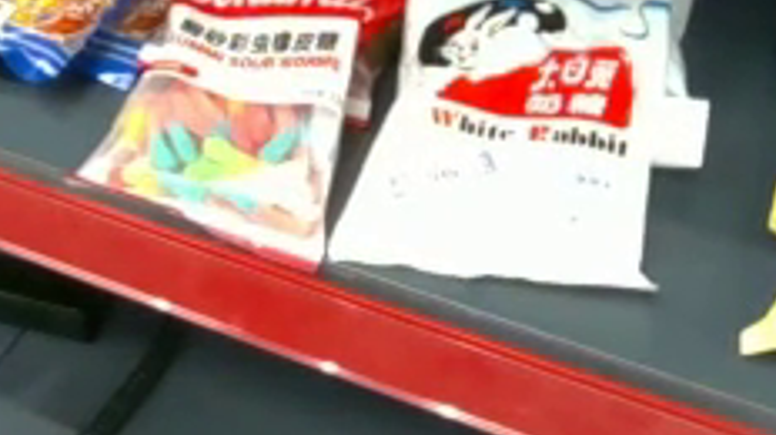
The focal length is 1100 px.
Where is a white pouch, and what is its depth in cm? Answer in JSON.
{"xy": [503, 182], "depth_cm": 49.3}
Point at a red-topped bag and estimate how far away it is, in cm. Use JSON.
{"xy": [229, 128], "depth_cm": 52.9}
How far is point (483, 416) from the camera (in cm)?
47.9
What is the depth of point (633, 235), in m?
0.48
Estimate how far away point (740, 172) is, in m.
0.53
